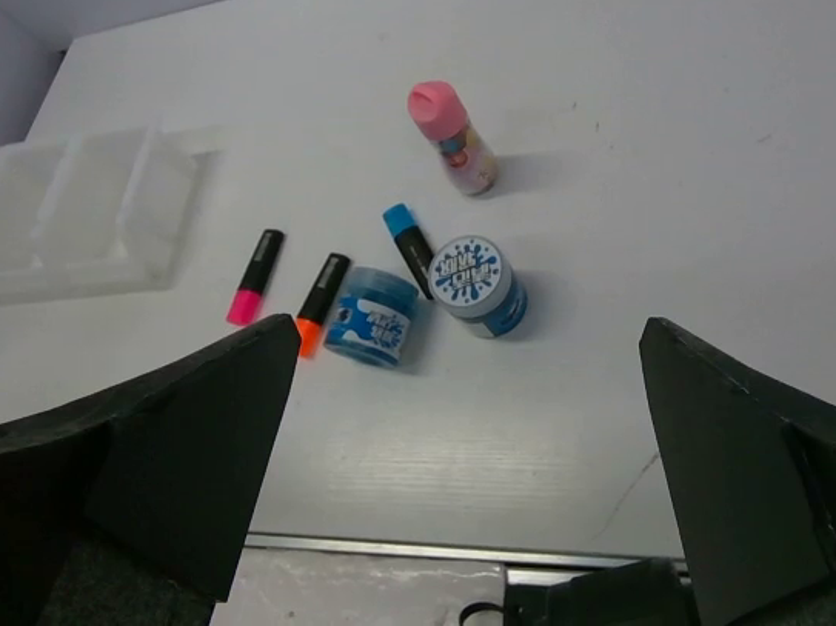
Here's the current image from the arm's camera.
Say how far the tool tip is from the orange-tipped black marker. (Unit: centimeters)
Roughly 44.6cm
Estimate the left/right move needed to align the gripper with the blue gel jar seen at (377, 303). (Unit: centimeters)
Left: 8.7cm
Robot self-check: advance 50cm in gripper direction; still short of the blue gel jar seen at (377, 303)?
No
